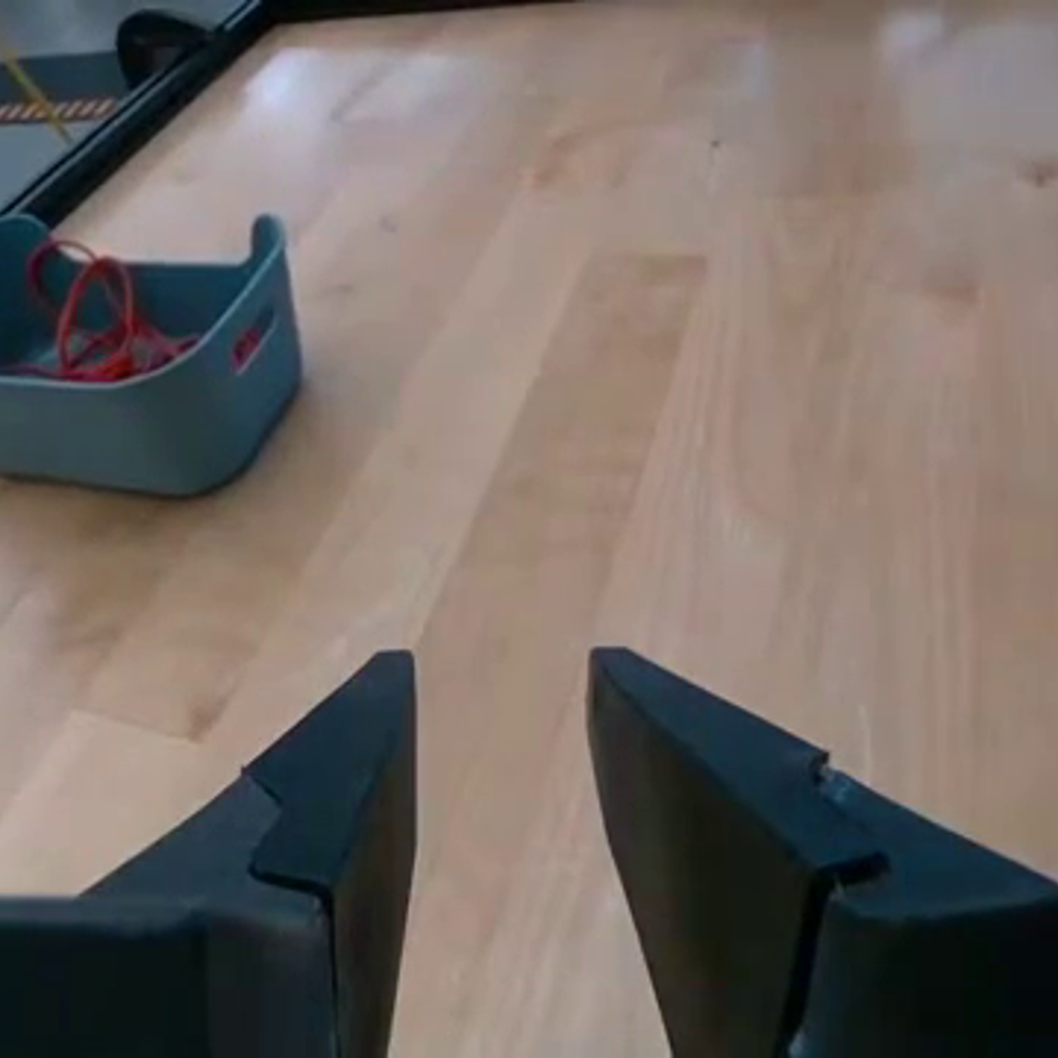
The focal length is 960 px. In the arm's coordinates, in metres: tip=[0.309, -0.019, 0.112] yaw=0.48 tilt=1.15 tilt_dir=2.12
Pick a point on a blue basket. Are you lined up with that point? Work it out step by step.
Blue basket: pixel (160, 430)
Spot straight below the gripper: (550, 1053)
Offset right in the image ≈ -0.104 m
Offset up in the image ≈ 0.178 m
Image right, in the arm's axes = (cos(yaw), sin(yaw)) = (cos(0.48), sin(0.48)) = (0.887, 0.462)
Image up, in the arm's axes = (-sin(yaw), cos(yaw)) = (-0.462, 0.887)
Move = offset right × image right + offset up × image up = -0.104 × (0.887, 0.462) + 0.178 × (-0.462, 0.887) = (-0.174, 0.110) m
Target = tip + move = (0.309, -0.019) + (-0.174, 0.110) = (0.135, 0.091) m
Distance to move = √((-0.174)² + 0.110²) = 0.206 m
Lined up (within 0.02 m)? 0.206 ≥ 0.02, so no
